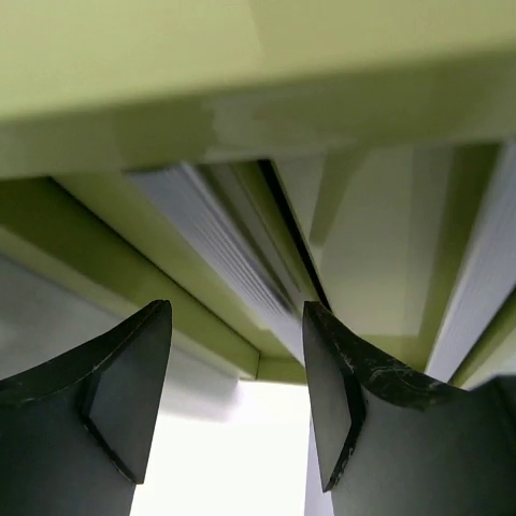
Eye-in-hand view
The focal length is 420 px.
### Check the distance from my fingertips to the drawer fronts seen at (x=226, y=97). Answer in cm. Digits only.
10.2

